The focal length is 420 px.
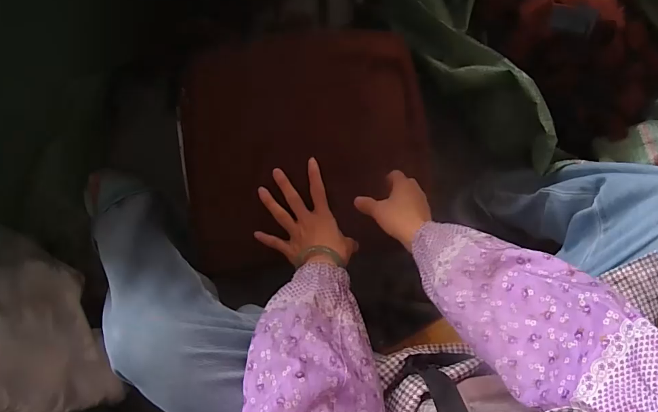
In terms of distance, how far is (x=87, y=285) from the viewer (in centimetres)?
70.2

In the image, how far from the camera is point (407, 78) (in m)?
0.558

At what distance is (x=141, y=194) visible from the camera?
0.597 metres

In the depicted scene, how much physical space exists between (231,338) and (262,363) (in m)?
0.043

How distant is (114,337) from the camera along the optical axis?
32.3cm

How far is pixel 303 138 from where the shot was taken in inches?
20.62

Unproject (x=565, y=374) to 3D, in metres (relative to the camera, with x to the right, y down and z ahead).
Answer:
(0.160, 0.117, 0.238)

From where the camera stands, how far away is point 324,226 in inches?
19.29

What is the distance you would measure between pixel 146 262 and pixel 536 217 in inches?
21.10

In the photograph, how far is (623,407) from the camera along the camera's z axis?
0.608 feet

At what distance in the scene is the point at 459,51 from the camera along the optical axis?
61.6cm

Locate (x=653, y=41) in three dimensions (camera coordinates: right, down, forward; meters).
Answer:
(0.609, -0.361, 0.601)

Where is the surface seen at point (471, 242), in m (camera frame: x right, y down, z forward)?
(0.125, 0.032, 0.350)

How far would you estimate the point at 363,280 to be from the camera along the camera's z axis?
29.90 inches
